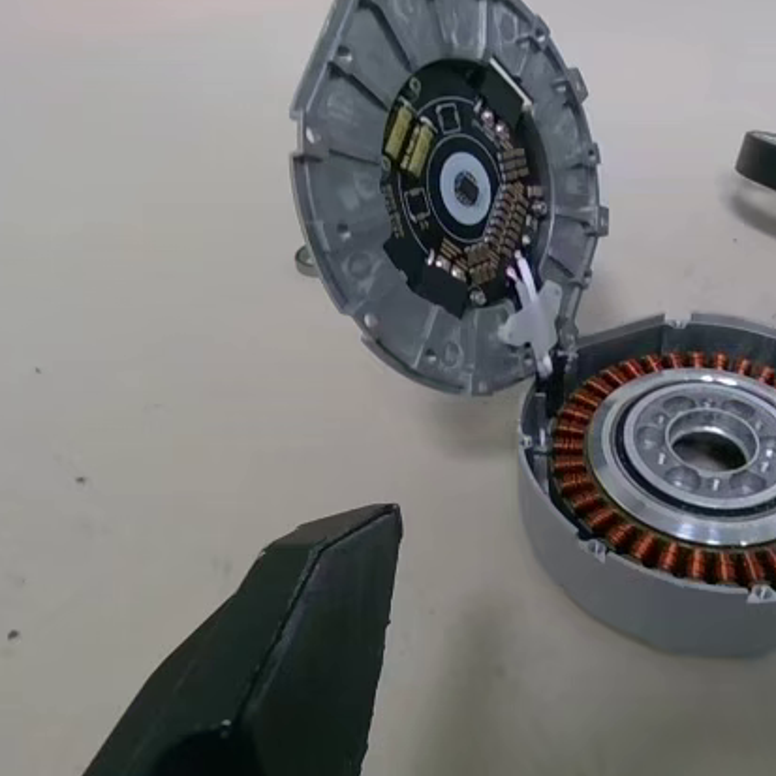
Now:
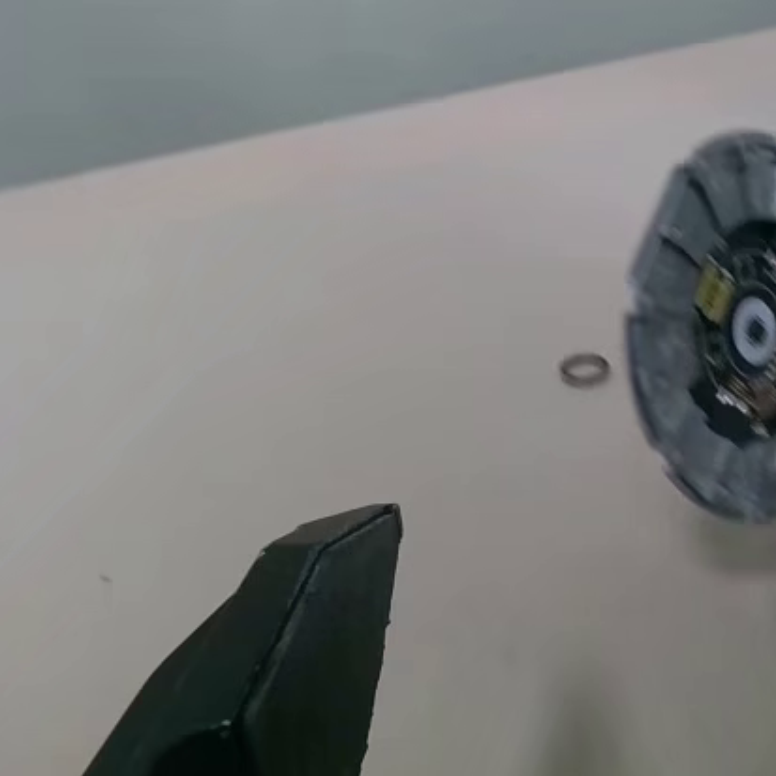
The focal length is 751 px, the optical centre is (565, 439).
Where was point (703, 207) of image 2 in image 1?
[385, 35]
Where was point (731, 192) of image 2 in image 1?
[419, 21]
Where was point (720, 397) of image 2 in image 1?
[431, 262]
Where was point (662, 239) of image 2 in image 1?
[329, 65]
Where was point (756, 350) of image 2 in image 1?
[468, 210]
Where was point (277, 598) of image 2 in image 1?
on the gripper
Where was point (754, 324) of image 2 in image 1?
[464, 181]
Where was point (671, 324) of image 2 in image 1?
[355, 171]
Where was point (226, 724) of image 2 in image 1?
on the gripper
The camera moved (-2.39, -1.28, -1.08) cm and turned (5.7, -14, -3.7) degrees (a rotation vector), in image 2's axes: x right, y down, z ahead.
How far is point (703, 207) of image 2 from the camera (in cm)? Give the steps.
Same point in image 1: (385, 35)
Lens distortion: small
Corrected for the turn = (385, 35) rotated by (-5.7, 14, 3.7) degrees = (598, 131)
Shift in x = 598 − 703 = -105 px
Pixels from centre = 598 − 565 = 33 px
Depth = (focal length × move right − pixels from centre × move ahead) / shift = (751 × (-2.39) − 33 × (-1.08)) / (-105) = (-1794.89 − (-35.64)) / (-105) = -1759.25 / (-105) = 16.8 cm
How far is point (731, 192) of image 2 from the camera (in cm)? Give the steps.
Same point in image 1: (419, 21)
Lens distortion: too large to triangulate
Estimated depth ≈ 16.9 cm
